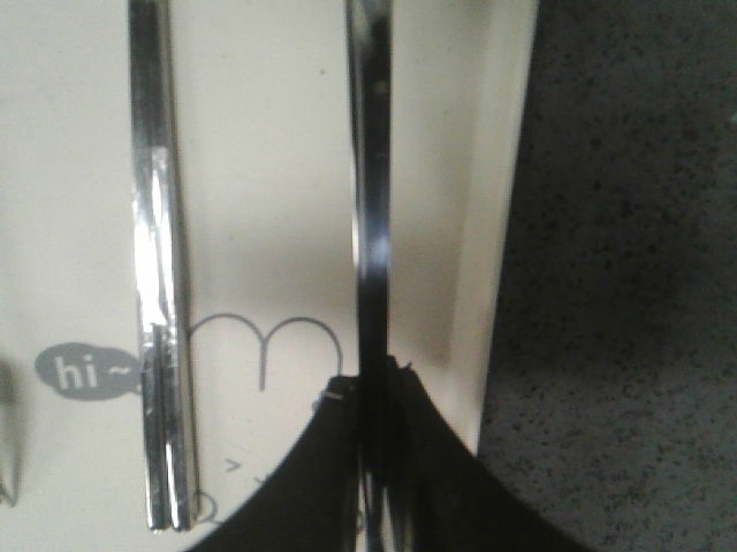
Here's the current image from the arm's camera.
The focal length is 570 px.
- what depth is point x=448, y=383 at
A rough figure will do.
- 0.17 meters
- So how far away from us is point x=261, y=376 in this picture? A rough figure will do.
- 0.17 meters
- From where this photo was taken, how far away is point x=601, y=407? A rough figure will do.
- 0.17 meters
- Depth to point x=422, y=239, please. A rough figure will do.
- 0.16 meters
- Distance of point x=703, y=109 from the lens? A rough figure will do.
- 0.15 meters
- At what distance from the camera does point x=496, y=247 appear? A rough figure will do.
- 0.16 meters
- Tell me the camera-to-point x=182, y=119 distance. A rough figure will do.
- 0.15 meters
